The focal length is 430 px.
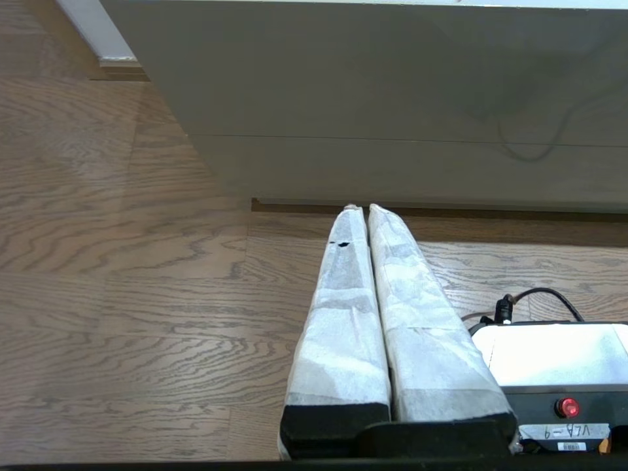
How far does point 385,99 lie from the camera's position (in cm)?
56.5

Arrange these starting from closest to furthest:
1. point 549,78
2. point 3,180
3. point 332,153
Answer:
point 549,78
point 332,153
point 3,180

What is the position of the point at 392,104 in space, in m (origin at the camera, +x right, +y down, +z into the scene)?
(0.106, -0.177, 0.572)

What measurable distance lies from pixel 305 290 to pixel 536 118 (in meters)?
0.541

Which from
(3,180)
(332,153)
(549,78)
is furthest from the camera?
(3,180)

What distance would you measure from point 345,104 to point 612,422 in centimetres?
59.4

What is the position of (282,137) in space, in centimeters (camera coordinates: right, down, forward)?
(-4.9, -15.3, 66.8)

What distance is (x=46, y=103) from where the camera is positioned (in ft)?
3.676

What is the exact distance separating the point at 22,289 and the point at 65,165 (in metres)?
0.311

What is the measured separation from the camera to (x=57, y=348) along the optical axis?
93.2 centimetres

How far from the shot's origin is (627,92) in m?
0.518

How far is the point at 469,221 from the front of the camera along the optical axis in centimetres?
94.6

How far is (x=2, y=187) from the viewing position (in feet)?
3.462

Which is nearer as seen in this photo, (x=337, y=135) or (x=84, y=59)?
(x=337, y=135)

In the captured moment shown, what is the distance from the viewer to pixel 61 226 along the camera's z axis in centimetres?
101.4

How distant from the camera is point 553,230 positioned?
0.930 meters

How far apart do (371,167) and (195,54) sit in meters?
0.357

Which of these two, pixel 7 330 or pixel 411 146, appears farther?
pixel 7 330

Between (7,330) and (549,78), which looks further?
(7,330)

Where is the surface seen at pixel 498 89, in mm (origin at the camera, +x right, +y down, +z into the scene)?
(235, -186, 534)

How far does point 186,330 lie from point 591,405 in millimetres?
756

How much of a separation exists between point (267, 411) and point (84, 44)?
3.192 feet

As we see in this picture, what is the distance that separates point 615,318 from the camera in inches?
34.14
